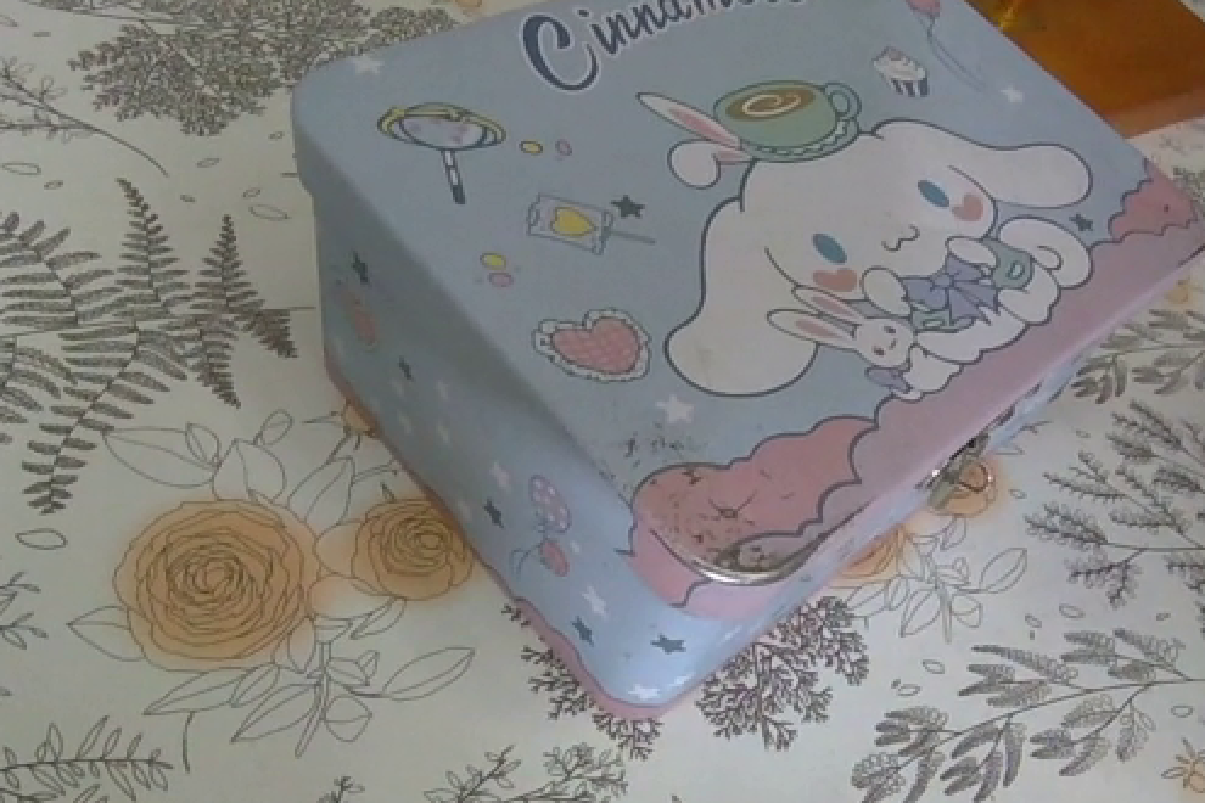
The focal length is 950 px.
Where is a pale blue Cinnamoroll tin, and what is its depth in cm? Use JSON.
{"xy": [695, 273], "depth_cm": 17.2}
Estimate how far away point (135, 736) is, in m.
0.181
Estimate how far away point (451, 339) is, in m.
0.165
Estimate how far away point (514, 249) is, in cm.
16.4
